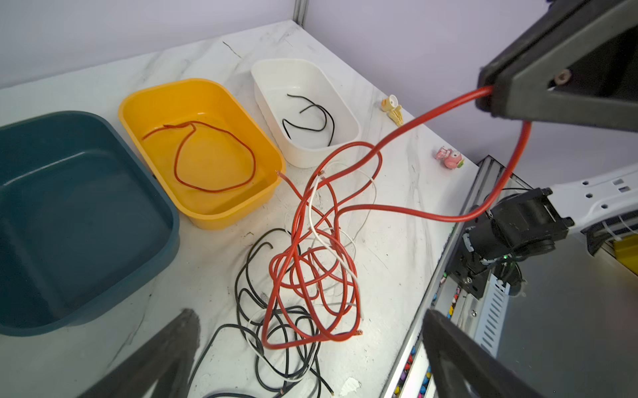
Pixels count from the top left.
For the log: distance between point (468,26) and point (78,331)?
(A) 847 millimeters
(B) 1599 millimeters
A
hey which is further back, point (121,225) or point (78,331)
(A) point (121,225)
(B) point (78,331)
A
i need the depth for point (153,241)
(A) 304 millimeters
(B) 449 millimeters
A
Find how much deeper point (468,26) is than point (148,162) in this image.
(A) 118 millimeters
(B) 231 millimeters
B
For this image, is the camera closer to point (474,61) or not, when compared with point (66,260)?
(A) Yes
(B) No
B
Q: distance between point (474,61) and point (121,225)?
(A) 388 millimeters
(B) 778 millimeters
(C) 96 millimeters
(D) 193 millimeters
B
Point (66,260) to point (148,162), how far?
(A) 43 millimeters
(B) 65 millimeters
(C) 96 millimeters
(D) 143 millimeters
D
